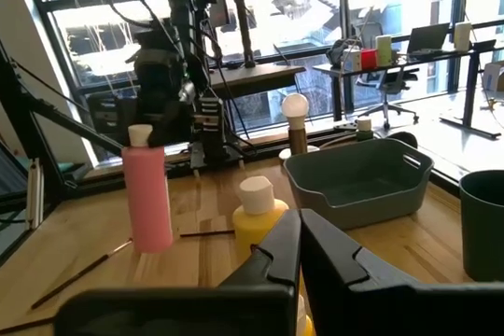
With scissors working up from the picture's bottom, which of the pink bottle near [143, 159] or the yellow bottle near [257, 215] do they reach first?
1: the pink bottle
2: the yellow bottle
2
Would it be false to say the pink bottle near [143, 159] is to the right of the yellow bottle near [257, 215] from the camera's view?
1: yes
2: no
1
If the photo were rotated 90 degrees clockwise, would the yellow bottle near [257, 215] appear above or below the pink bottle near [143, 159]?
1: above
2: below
2
